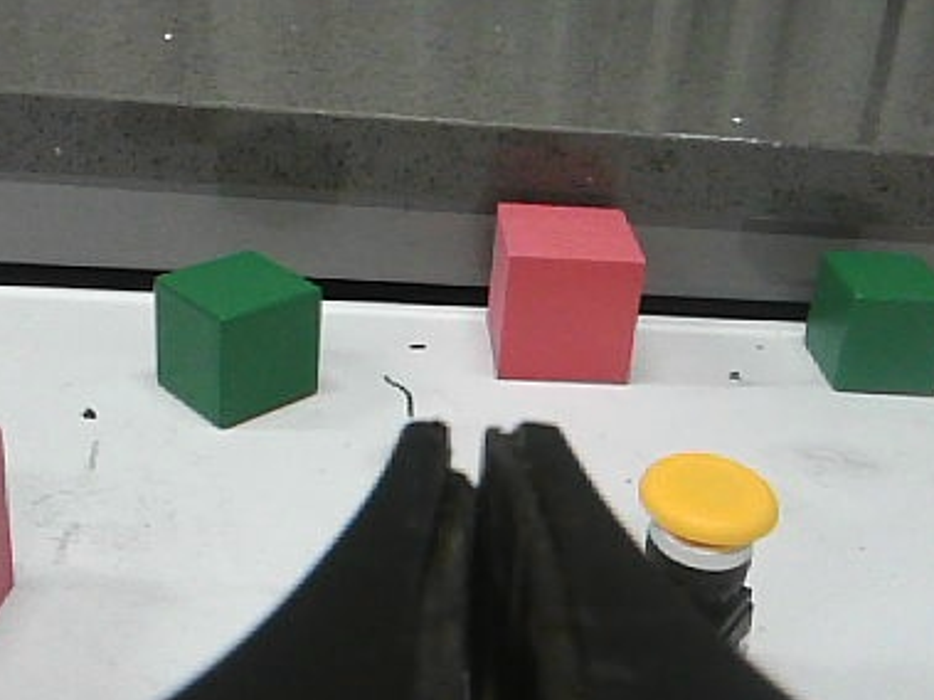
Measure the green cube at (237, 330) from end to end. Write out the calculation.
Actual span: about 7.0 cm
Edge pixels: (237, 255), (237, 422)
Span in the image = 422 - 255 = 167 px
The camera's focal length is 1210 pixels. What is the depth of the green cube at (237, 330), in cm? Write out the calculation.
Distance from the camera = focal length * actual span / span in the image = 1210 * 7.0 / 167 = 50.7 cm
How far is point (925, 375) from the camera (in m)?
0.547
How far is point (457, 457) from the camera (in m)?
0.473
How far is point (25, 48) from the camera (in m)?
0.600
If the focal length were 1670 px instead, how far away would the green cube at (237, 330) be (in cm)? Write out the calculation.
Distance from the camera = focal length * actual span / span in the image = 1670 * 7.0 / 167 = 70.0 cm
